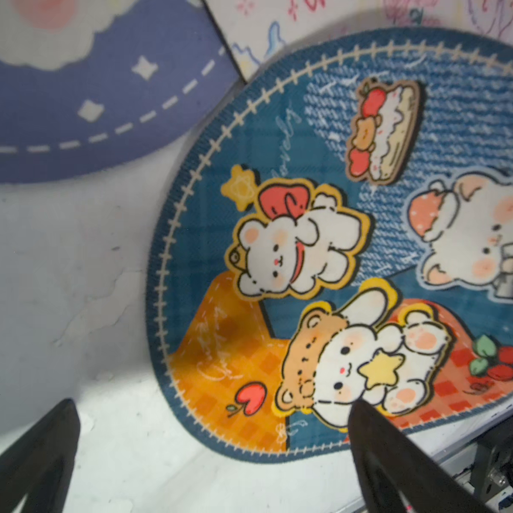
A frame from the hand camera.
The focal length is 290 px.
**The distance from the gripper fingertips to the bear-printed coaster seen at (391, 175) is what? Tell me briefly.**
10.2 centimeters away.

